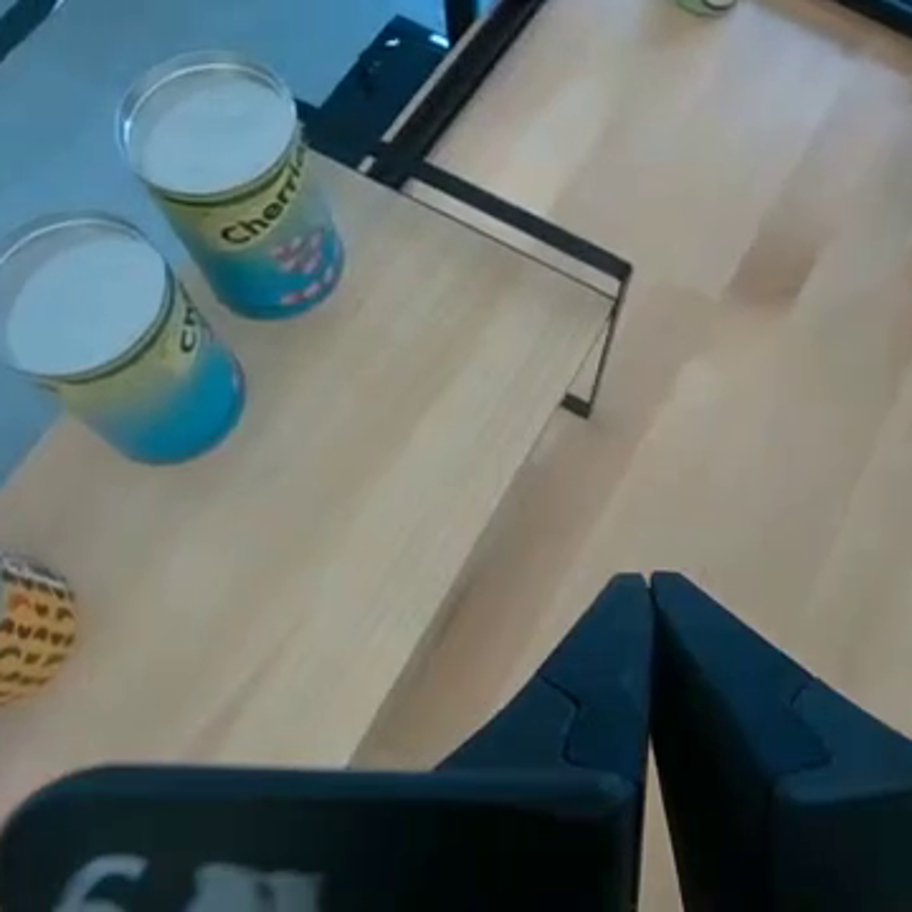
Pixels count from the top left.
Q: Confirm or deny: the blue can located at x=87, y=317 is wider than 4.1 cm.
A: yes
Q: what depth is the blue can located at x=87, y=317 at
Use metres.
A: Along the camera's viewing axis, the blue can located at x=87, y=317 is 0.29 m out.
